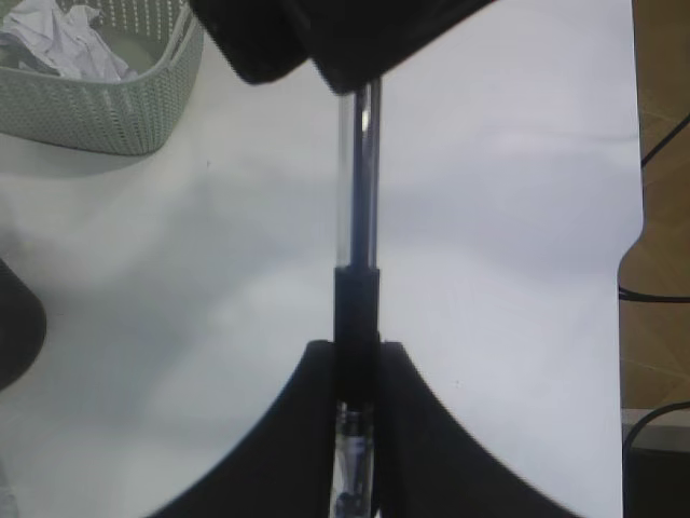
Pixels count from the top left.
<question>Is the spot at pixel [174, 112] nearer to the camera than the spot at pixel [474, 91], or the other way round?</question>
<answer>the spot at pixel [174, 112]</answer>
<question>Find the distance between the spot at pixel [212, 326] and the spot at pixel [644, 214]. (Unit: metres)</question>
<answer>0.373 m</answer>
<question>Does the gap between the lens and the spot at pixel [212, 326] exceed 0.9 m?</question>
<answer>no</answer>
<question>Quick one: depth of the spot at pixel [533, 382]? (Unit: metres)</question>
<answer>0.376 m</answer>
